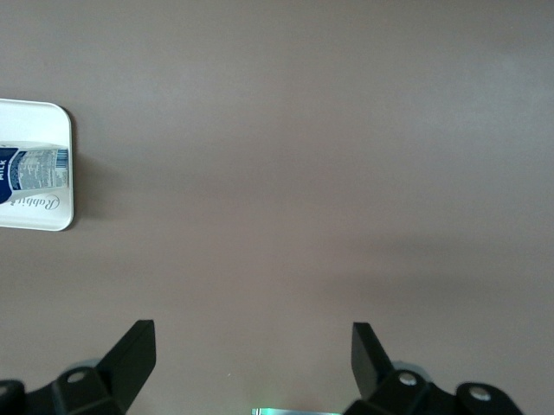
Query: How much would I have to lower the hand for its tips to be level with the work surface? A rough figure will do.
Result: The tool tip's height over the work surface is 0.43 metres.
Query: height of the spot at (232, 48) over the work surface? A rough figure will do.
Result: Measured up from the work surface, the spot at (232, 48) is at 0.00 metres.
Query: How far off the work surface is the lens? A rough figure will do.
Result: The camera is 0.58 metres above the work surface.
